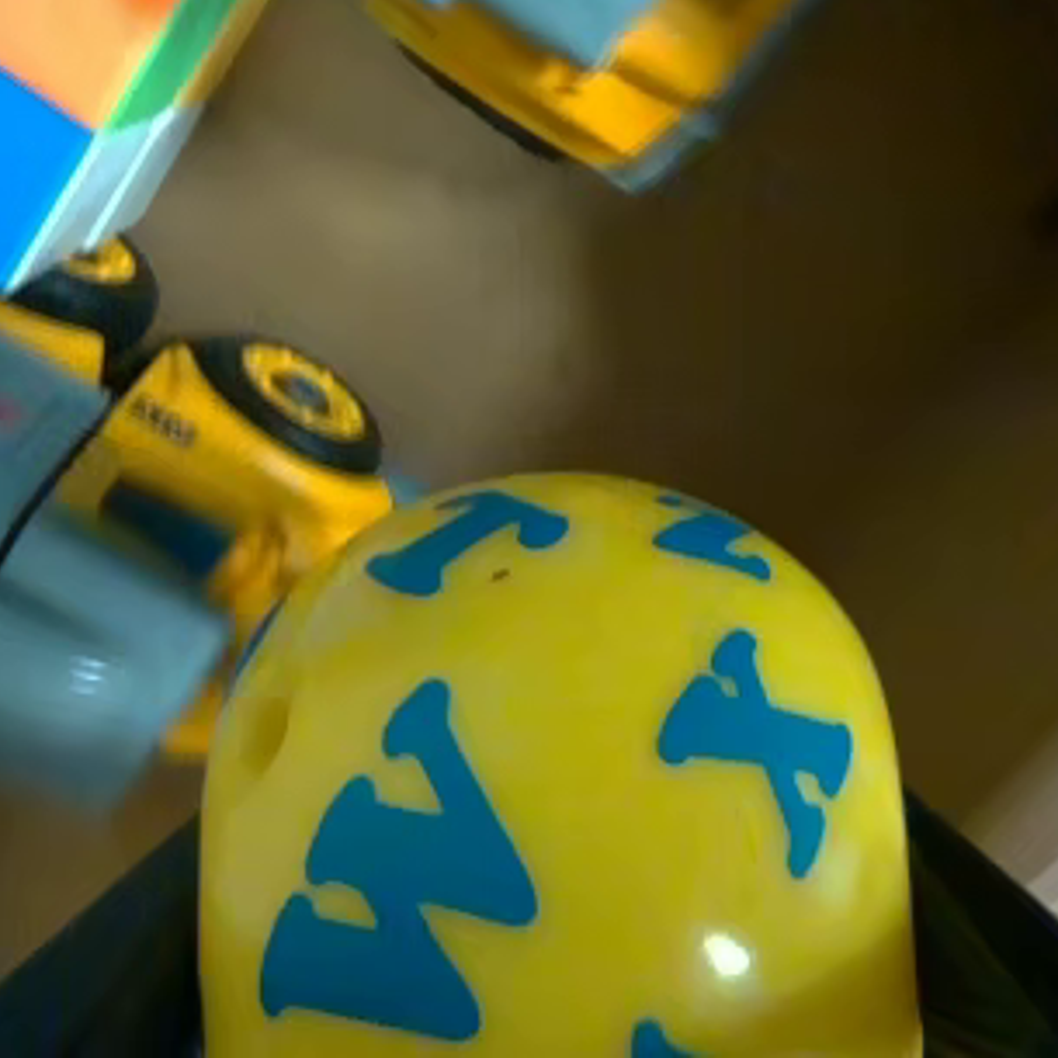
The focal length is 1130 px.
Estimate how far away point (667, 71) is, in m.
0.14
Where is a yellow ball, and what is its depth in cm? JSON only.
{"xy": [556, 837], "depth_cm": 6.7}
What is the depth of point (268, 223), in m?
0.19
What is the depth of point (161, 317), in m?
0.19
